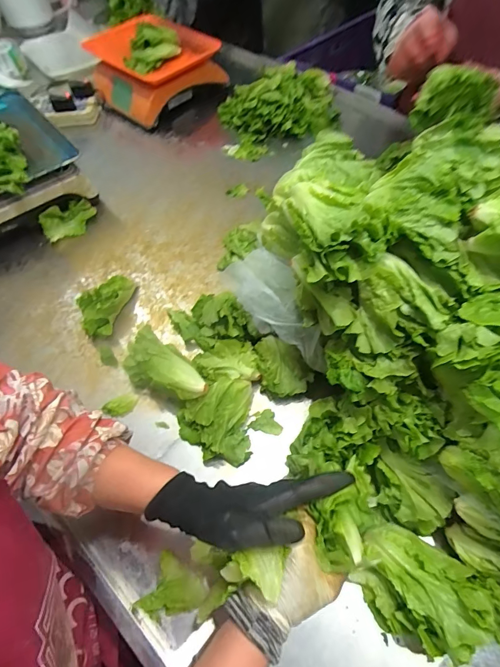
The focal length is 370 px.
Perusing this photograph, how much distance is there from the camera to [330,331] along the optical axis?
435mm

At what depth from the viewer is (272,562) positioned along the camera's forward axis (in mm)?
316

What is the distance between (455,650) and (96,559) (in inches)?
15.36

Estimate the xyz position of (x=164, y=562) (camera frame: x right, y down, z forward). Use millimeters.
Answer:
(-101, 271, 435)

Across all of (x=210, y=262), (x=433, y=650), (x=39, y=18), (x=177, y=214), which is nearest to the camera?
(x=433, y=650)

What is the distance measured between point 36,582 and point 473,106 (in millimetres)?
719

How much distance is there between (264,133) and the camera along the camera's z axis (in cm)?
85.6

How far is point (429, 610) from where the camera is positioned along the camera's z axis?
1.227 ft

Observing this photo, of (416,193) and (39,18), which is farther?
(39,18)

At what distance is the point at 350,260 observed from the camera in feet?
1.279

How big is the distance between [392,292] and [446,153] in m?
0.163

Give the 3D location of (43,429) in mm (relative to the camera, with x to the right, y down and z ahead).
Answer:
(-192, 89, 342)

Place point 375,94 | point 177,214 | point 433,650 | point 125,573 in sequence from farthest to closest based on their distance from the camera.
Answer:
point 375,94 > point 177,214 > point 125,573 > point 433,650

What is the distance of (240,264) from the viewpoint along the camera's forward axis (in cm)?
51.5

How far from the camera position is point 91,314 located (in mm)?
586

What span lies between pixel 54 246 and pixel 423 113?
2.197 ft

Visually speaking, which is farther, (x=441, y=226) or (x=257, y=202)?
(x=257, y=202)

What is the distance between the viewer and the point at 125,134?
926 millimetres

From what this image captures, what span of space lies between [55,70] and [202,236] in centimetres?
70.1

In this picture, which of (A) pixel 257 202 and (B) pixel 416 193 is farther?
(A) pixel 257 202

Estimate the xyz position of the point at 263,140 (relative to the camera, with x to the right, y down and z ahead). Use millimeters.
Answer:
(33, -455, 867)

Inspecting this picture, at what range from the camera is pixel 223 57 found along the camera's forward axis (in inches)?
40.40

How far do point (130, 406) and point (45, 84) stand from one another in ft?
3.194
